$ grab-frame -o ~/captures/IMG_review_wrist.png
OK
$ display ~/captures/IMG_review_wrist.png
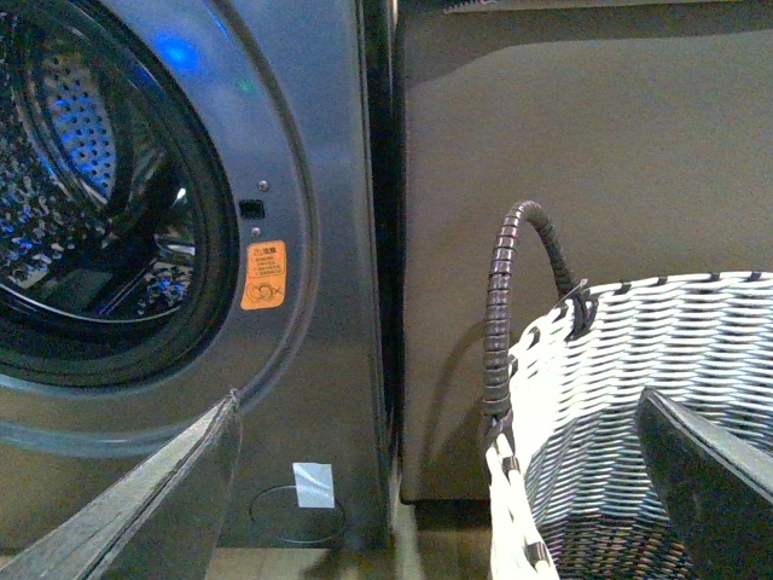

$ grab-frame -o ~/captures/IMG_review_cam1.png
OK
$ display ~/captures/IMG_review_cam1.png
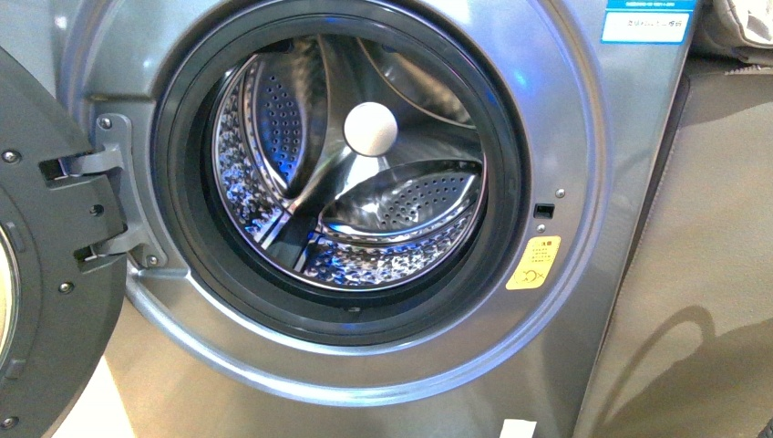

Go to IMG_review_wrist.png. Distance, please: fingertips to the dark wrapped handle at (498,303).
128 millimetres

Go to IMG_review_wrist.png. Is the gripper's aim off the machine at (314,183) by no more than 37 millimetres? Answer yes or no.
No

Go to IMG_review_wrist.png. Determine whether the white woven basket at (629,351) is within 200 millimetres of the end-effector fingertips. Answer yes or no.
No

